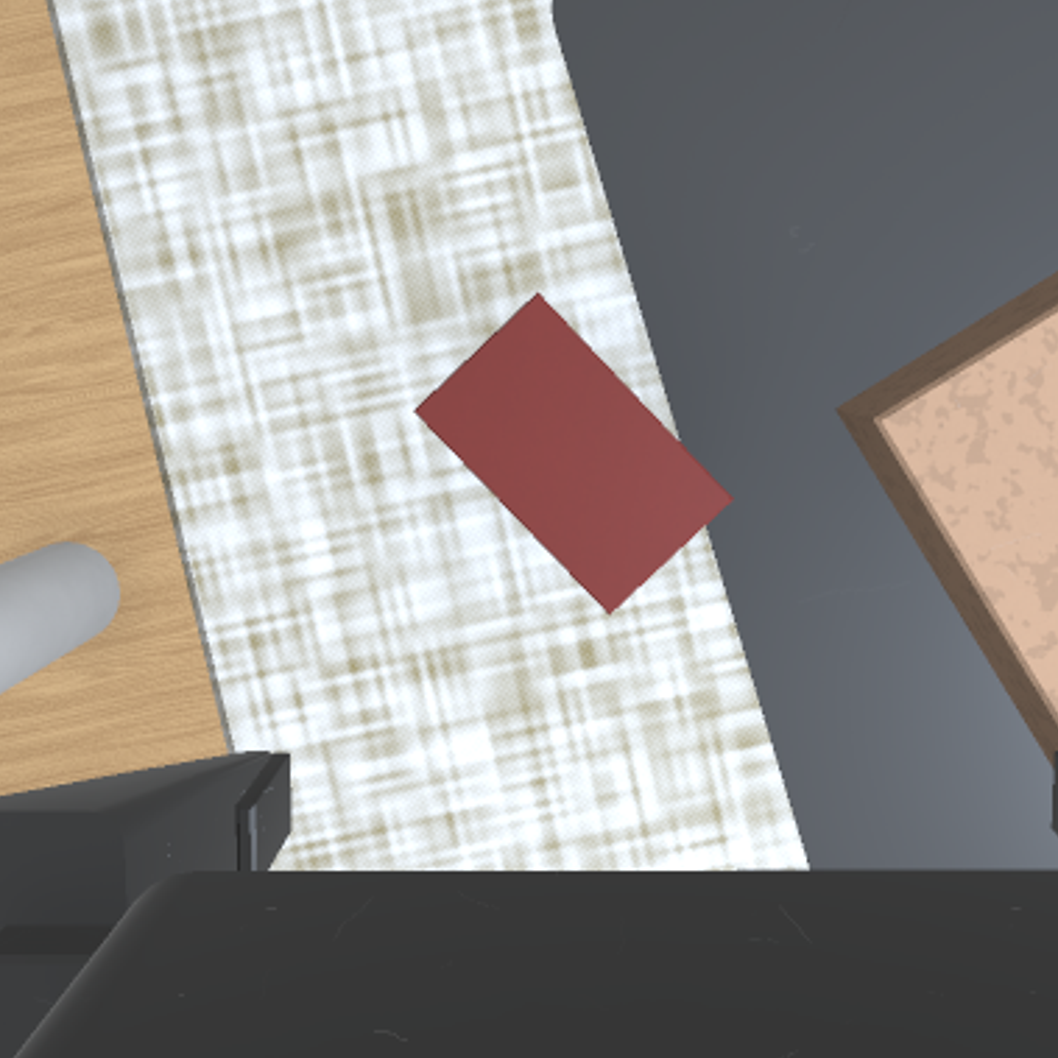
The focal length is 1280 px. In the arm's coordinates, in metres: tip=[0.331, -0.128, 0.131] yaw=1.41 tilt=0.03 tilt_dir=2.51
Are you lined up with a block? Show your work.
Block: at (573, 453)
Where the gripper would land: (646, 667)
Gap right in the image ≈ -0.013 m
Gap up in the image ≈ 0.041 m
Image right, in the arm's axes = (cos(yaw), sin(yaw)) = (cos(1.41), sin(1.41)) = (0.160, 0.987)
Image up, in the arm's axes = (-sin(yaw), cos(yaw)) = (-0.987, 0.160)
Move = gap right · image right + gap up · image up = -0.013 · (0.160, 0.987) + 0.041 · (-0.987, 0.160) = (-0.043, -0.006) m
Target = tip + move = (0.331, -0.128) + (-0.043, -0.006) = (0.288, -0.134) m
Distance to move = √((-0.043)² + (-0.006)²) = 0.043 m
Lined up (within 0.02 m)? 0.043 ≥ 0.02, so no
